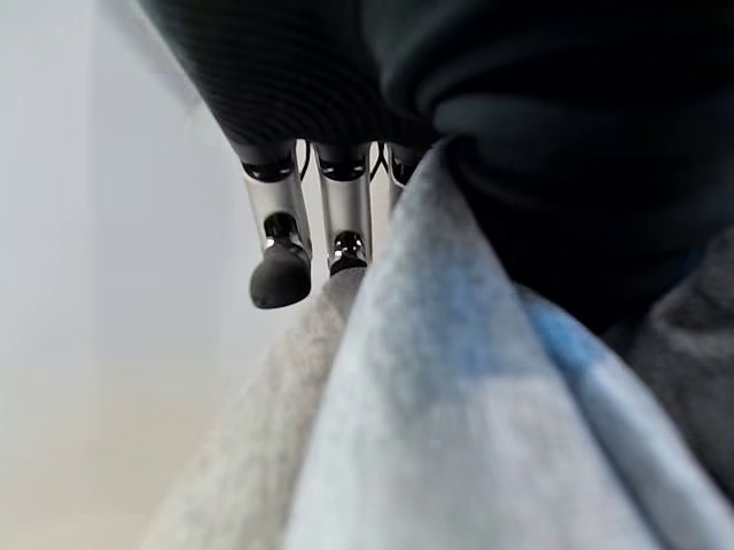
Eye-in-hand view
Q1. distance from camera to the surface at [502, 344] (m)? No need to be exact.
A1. ~0.06 m

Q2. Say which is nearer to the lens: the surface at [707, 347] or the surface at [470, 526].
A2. the surface at [470, 526]

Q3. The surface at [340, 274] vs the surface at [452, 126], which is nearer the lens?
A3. the surface at [452, 126]

